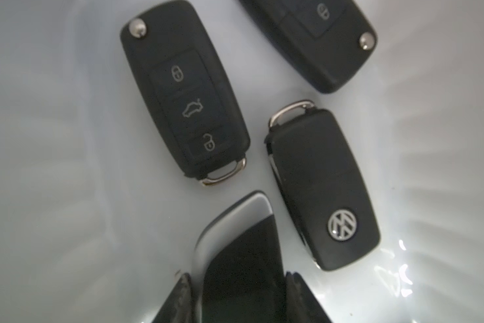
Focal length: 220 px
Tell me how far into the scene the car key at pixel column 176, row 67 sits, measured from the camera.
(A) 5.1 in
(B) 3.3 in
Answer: (B)
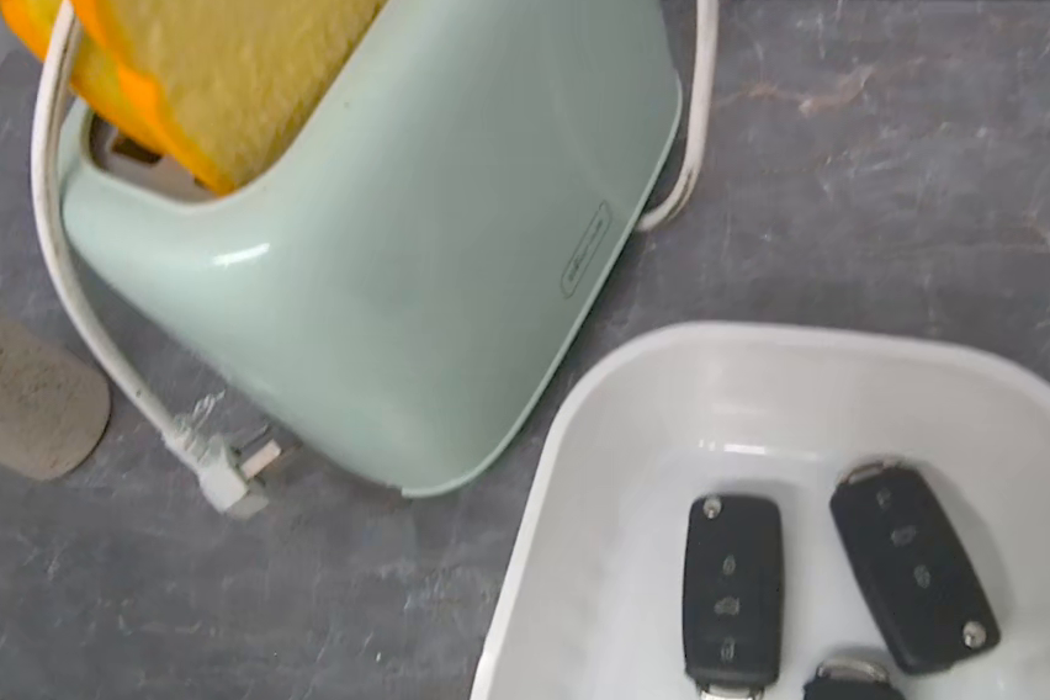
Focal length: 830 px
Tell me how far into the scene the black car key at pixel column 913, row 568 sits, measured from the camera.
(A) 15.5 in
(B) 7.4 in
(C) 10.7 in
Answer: (C)
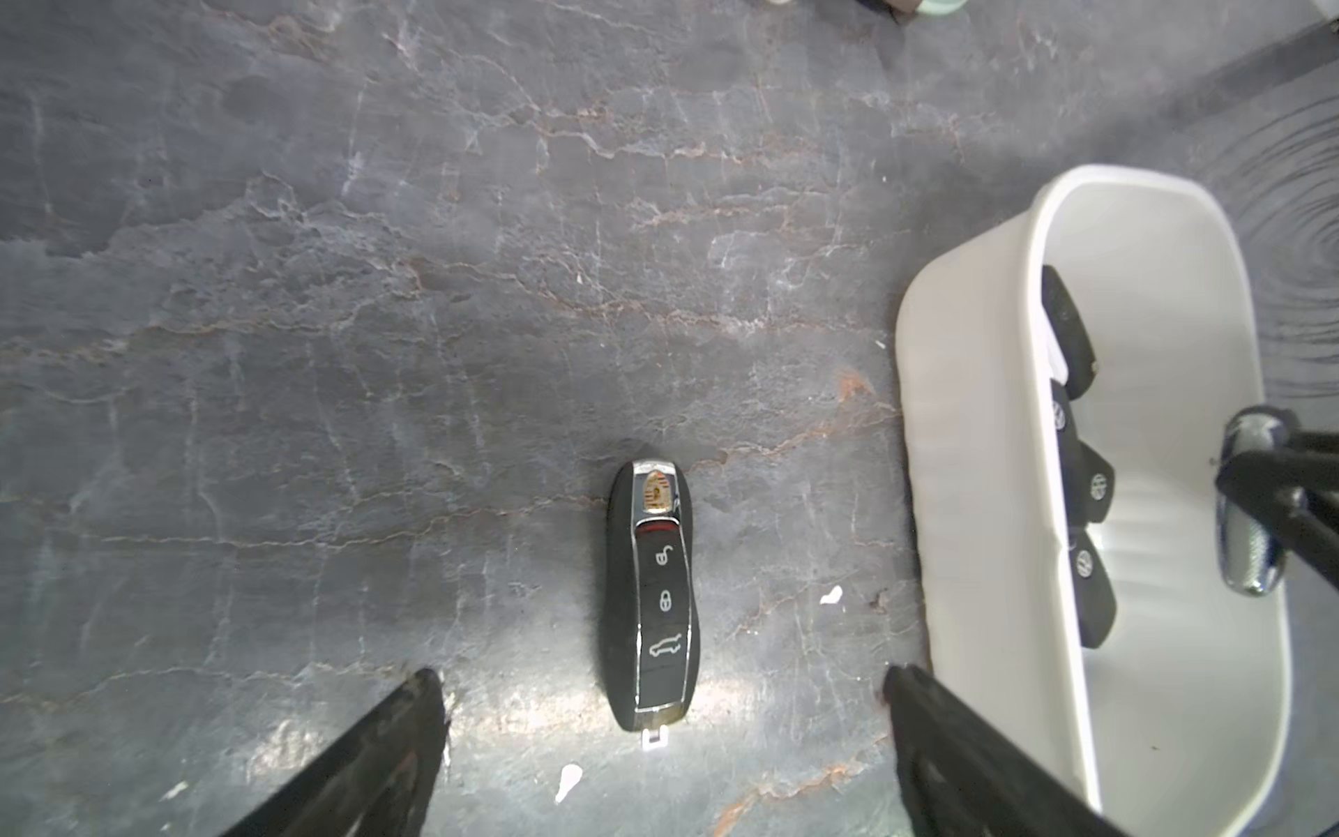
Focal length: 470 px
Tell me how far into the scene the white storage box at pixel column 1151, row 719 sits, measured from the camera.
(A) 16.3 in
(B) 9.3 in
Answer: (B)
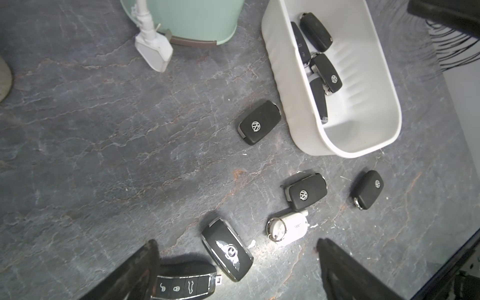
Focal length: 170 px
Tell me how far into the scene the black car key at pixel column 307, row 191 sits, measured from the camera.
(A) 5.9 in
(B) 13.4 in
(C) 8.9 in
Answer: (C)
